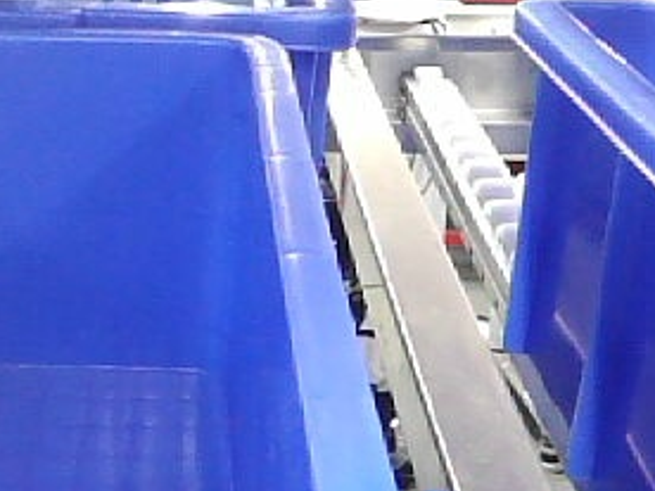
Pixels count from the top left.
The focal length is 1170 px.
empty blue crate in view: yes
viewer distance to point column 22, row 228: 50.1 cm
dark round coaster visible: no
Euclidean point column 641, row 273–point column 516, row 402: 12.3 cm
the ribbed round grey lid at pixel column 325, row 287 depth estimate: no ribbed round grey lid in view
